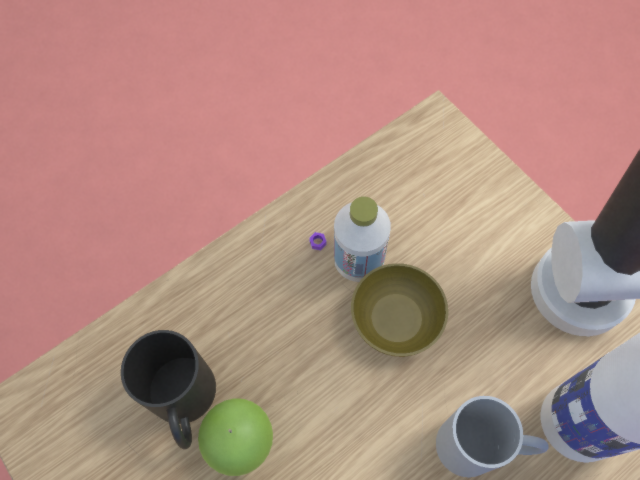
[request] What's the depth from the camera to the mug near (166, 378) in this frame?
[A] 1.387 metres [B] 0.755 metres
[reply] B
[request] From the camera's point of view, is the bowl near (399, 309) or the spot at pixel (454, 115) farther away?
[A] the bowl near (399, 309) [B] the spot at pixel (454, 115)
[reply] B
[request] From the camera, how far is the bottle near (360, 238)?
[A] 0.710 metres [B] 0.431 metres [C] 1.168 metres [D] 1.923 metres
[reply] A
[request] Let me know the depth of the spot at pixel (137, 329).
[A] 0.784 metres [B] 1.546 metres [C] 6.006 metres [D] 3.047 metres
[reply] A
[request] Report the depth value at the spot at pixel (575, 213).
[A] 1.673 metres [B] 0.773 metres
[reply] A
